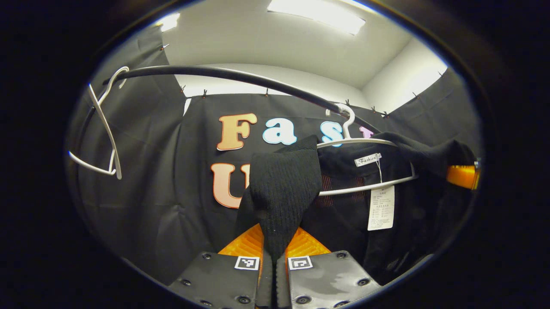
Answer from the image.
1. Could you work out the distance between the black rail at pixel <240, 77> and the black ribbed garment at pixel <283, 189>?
I'd say 17.4 centimetres.
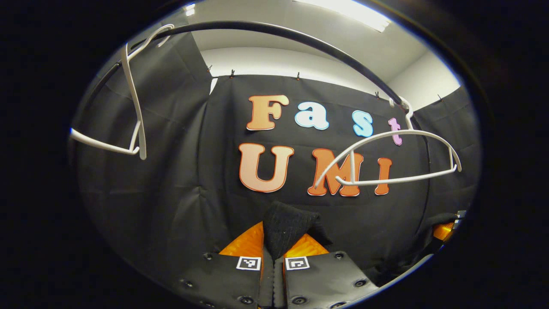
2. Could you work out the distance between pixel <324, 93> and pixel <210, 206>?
I'd say 119.1 centimetres.
